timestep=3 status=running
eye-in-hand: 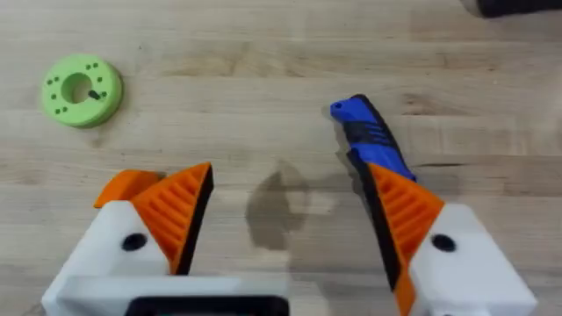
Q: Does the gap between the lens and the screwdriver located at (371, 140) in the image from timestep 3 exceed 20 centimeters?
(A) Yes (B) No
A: A
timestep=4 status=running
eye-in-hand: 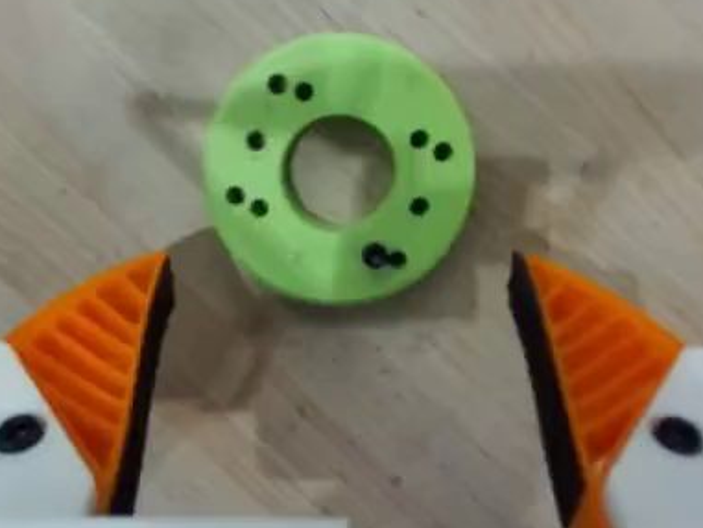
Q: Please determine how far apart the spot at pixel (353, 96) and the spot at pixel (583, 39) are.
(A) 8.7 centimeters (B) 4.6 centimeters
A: A
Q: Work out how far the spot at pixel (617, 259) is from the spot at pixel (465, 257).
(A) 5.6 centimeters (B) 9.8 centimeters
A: A
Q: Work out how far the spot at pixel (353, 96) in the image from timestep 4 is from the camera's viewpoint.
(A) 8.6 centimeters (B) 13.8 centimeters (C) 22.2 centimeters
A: C
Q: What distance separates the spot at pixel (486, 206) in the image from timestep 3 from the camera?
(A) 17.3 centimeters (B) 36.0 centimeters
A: B
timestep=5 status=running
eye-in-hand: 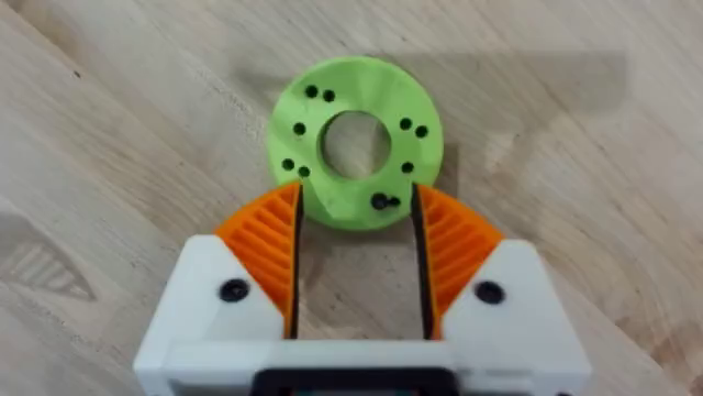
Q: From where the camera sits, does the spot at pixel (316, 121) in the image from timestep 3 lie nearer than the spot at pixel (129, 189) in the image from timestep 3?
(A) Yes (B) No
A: B
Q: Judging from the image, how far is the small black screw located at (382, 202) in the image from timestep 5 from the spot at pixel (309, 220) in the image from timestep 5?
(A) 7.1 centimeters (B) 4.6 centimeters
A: B
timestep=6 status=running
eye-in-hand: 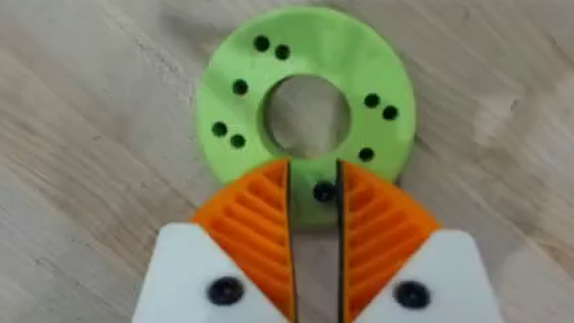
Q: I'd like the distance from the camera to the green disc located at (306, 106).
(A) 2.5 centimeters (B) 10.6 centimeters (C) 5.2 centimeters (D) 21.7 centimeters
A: D
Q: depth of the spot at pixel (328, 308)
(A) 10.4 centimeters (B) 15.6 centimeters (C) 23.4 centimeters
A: C
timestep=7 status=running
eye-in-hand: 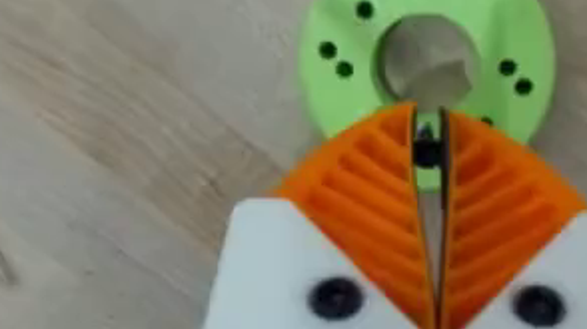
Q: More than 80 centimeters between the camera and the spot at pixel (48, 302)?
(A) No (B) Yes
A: A
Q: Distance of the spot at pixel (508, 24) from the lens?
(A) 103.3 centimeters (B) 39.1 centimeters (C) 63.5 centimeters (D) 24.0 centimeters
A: D
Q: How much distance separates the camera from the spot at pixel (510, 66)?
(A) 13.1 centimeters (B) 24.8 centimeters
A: B
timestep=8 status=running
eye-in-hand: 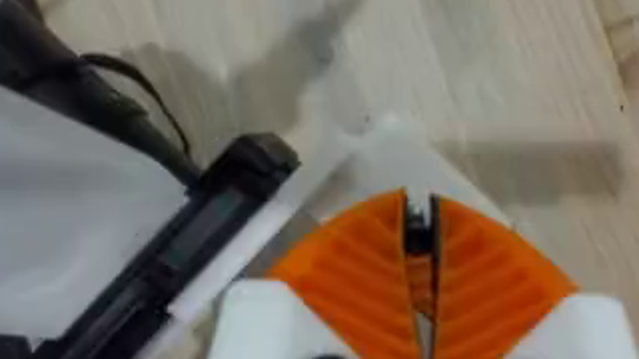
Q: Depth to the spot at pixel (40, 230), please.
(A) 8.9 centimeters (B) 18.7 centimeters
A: B
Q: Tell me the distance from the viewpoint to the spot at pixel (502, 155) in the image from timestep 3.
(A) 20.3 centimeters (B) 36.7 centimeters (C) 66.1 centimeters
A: B
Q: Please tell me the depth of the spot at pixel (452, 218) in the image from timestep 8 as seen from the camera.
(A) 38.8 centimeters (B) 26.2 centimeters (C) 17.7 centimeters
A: C
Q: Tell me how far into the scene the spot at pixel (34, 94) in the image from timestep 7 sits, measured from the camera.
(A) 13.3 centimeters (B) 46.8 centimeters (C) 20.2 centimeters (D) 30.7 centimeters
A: D
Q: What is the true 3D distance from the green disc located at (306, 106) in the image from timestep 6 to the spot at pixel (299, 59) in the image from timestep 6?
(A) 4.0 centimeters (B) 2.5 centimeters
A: B
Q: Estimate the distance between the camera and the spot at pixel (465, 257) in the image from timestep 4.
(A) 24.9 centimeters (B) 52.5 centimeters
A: A
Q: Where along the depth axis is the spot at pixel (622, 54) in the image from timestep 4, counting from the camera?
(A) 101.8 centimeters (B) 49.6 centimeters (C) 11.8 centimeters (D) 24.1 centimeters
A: D
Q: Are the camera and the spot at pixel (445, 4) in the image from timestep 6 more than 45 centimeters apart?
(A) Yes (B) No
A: B
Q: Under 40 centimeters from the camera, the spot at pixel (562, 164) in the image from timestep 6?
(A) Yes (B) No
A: A
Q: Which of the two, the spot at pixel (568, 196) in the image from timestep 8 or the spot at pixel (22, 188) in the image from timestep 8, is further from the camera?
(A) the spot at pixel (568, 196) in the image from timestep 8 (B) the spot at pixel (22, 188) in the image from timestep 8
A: A
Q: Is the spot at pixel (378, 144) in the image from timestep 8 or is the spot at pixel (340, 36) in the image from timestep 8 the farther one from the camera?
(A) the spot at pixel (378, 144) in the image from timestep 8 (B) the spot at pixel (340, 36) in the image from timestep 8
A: B
